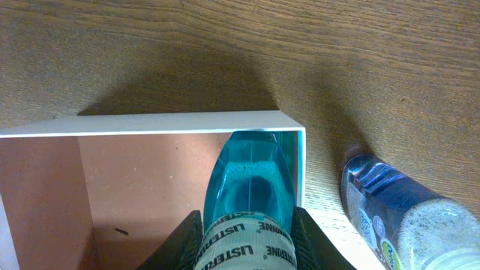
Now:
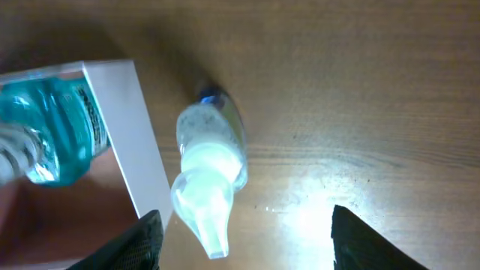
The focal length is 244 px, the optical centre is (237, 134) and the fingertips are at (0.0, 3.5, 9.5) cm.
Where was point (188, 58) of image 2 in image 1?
[347, 116]
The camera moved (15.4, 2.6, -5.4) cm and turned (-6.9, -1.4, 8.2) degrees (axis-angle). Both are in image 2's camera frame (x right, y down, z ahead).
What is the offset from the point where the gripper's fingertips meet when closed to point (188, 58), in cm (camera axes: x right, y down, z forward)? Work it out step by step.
In image 1: (347, 116)
Lens distortion: small
Corrected for the turn = (347, 116) rotated by (6.9, 1.4, -8.2) degrees = (351, 69)
Shift in x = 351 - 188 = 163 px
Pixels from centre = 351 - 237 = 114 px
Depth = (focal length × move right - pixels from centre × move ahead) / shift = (244 × 15.4 - 114 × (-5.4)) / 163 = (3757.6 - (-615.6)) / 163 = 4373.2 / 163 = 26.8 cm
Right of the camera = (x - centre x) × depth / focal length = (188 - 237) × 26.8 / 244 = -5.4 cm
Down from the camera = (y - centre y) × depth / focal length = (58 - 134) × 26.8 / 244 = -8.3 cm
From the fingertips = (right, down, depth) - fingertips = (-5.4, -8.3, 26.8) - (0.0, 3.5, 9.5) = (-5.4, -11.8, 17.3) cm
Between the fingers? no
